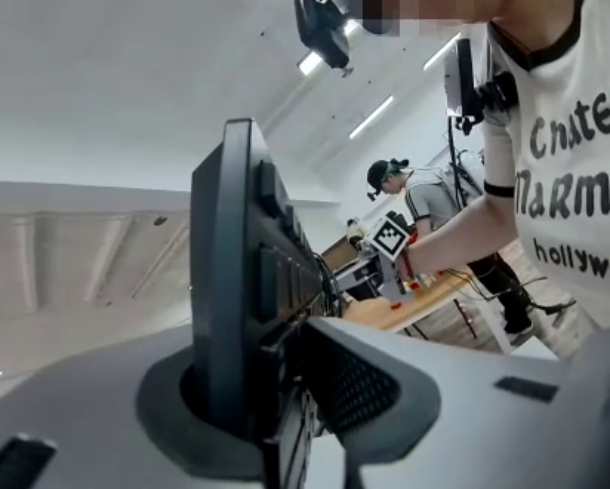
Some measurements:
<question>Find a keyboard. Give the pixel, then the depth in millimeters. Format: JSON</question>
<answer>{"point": [231, 280], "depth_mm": 58}</answer>
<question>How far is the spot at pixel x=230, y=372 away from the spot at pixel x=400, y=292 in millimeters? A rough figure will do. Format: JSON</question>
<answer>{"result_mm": 428}</answer>
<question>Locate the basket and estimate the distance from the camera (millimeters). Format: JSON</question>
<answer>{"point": null, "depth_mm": null}</answer>
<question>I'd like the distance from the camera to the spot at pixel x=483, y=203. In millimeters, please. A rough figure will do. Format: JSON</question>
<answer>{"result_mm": 370}</answer>
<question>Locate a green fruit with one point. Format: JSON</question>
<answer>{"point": null}</answer>
